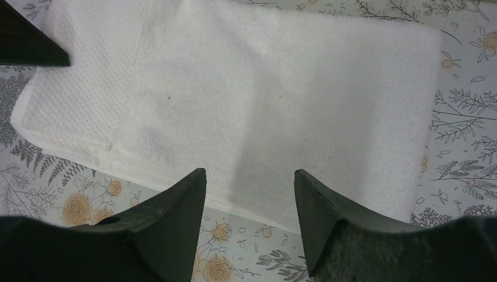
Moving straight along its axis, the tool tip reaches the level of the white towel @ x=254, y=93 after 12.1 cm.
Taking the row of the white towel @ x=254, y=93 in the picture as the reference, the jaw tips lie below it.
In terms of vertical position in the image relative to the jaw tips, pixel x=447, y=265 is further down.
